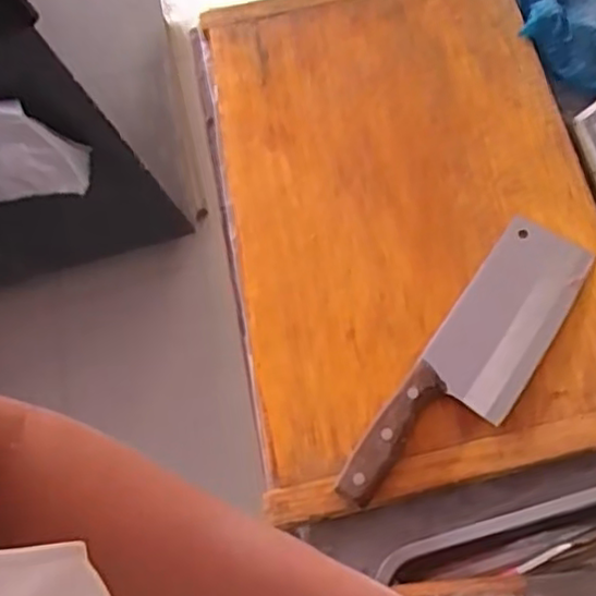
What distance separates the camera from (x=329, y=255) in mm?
709

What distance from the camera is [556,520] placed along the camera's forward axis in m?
0.588

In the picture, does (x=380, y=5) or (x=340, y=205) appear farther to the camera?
(x=380, y=5)

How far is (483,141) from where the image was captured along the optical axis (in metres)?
0.730

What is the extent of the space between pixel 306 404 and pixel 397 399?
0.086 m

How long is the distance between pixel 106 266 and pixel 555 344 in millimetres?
1365

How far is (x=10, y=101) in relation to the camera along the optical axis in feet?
3.639

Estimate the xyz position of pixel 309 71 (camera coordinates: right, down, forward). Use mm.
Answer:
(14, -255, 794)

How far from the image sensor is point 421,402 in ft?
2.041

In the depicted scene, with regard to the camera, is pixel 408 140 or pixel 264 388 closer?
pixel 264 388

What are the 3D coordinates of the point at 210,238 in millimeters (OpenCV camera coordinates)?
(-199, -146, 1745)

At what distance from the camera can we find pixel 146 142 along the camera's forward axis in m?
1.670

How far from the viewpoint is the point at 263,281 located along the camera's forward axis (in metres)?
0.709

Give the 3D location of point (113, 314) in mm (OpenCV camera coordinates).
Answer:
(-422, 32, 1792)

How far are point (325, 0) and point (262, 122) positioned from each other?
0.556 ft

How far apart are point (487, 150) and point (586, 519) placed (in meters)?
0.371

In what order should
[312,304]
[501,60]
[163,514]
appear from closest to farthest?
[163,514], [312,304], [501,60]

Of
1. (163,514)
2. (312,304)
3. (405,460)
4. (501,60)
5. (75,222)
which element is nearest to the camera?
(163,514)

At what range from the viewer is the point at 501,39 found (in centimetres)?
77.2

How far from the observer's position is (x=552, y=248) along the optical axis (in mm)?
653

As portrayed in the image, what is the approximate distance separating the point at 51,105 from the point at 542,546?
2.990 ft

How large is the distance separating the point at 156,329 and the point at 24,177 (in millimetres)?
591

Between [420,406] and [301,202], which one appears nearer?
[420,406]
